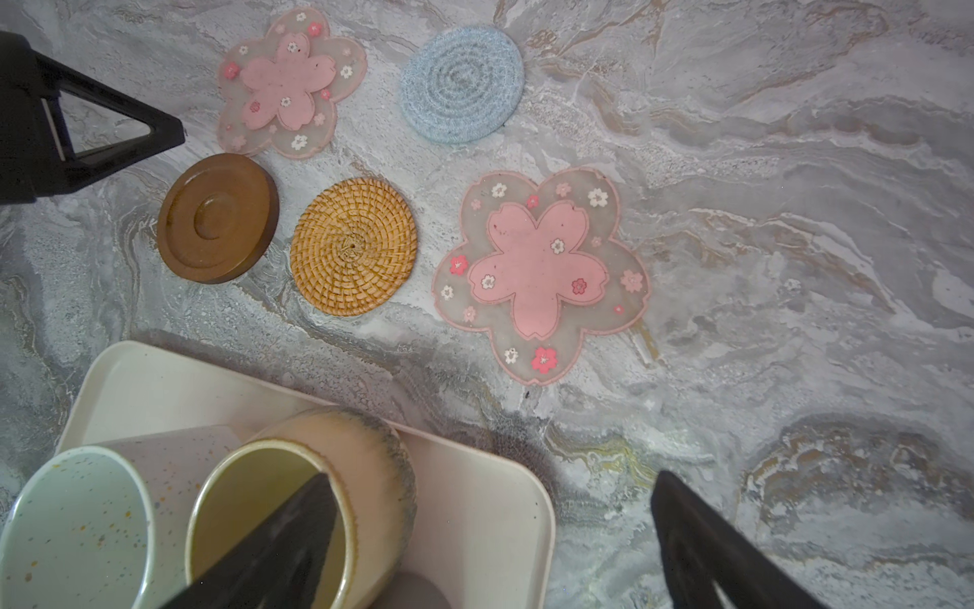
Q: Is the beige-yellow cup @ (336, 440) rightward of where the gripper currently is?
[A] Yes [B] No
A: B
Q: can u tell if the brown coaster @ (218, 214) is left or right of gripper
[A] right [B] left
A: B
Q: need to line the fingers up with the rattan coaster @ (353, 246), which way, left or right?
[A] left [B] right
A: A
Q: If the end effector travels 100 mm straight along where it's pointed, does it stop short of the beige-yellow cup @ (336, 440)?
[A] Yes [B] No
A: B
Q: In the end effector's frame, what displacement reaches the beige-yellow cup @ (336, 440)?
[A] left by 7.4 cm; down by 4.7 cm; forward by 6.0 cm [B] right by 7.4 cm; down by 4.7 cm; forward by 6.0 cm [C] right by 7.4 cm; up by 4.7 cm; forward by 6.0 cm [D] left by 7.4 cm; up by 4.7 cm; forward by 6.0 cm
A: A
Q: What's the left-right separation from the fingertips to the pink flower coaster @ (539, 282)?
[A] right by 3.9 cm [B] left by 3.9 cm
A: A
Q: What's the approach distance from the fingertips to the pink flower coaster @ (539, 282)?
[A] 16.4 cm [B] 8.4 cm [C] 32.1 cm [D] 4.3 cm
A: A
